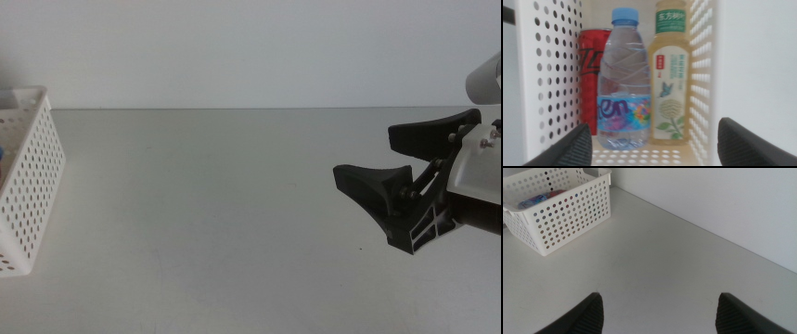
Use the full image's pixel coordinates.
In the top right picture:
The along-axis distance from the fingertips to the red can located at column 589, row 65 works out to 0.16 m.
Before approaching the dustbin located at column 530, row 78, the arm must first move 0.12 m to the left and 0.00 m up.
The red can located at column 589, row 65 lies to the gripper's left.
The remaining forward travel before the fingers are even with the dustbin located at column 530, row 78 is 0.09 m.
